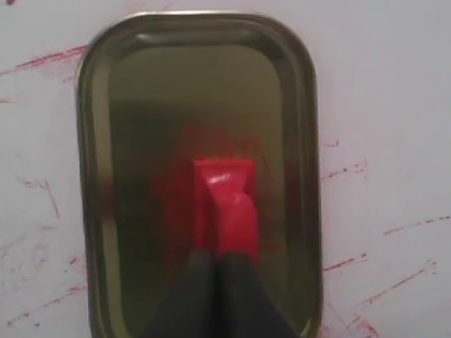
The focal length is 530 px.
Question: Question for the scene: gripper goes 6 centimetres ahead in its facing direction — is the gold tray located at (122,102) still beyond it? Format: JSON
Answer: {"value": true}

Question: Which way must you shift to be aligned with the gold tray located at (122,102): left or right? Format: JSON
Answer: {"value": "left"}

